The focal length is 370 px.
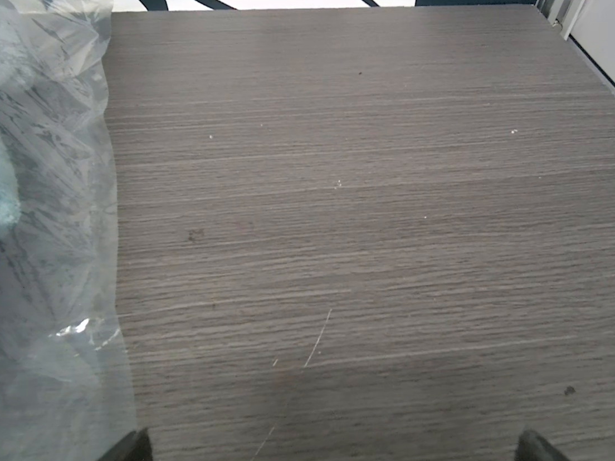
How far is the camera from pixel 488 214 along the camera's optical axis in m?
0.209

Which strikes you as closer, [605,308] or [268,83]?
[605,308]

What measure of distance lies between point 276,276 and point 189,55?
225 mm

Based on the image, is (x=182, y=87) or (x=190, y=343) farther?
(x=182, y=87)

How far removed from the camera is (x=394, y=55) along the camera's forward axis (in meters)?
0.324

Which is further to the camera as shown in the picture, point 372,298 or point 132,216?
point 132,216

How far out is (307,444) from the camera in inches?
5.62

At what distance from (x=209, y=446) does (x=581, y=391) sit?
0.153 meters

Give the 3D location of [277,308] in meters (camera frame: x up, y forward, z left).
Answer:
(-0.034, 0.178, 0.014)

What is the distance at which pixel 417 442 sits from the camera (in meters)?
0.140

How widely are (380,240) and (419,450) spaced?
0.095 m

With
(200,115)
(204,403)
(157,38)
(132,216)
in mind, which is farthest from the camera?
(157,38)

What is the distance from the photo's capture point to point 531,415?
143mm

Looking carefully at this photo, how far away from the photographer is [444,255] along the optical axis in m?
0.193

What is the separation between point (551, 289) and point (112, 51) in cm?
36.6

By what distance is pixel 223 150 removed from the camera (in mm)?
249

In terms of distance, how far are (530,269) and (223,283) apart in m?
0.157

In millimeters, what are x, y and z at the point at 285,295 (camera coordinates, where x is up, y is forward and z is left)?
(-30, 182, 10)

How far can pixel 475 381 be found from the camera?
0.499 feet

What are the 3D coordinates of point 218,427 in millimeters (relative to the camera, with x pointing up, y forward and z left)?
(-72, 149, 34)

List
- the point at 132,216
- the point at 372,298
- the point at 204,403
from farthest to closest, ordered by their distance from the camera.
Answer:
the point at 132,216, the point at 372,298, the point at 204,403

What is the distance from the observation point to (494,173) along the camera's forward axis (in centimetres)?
22.9

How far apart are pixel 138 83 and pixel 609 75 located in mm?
440
